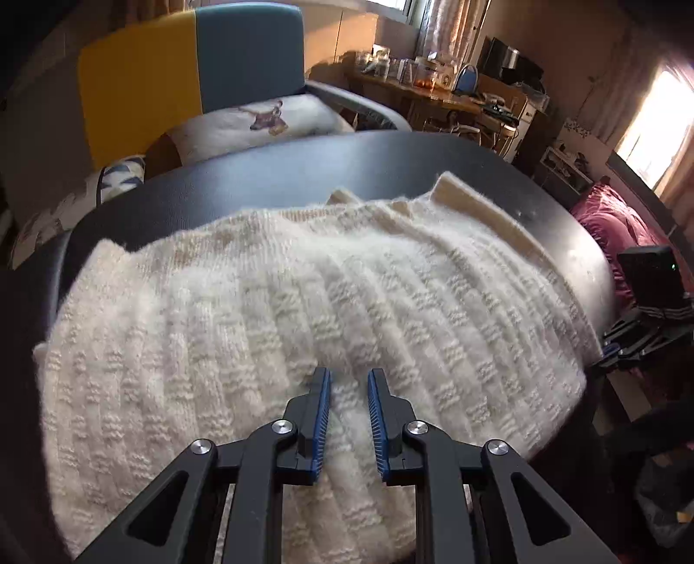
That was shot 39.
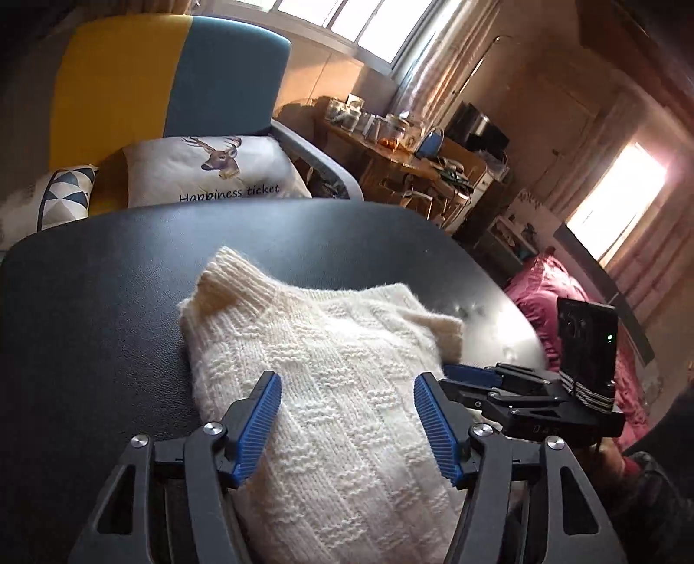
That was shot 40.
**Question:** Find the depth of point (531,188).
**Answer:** 203.9 cm

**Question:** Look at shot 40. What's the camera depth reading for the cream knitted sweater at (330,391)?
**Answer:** 13.7 cm

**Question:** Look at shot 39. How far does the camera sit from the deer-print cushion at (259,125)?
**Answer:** 55.8 cm

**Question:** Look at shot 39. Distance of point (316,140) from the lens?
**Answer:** 37.8 cm

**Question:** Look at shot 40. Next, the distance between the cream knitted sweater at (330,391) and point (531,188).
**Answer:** 294.9 cm

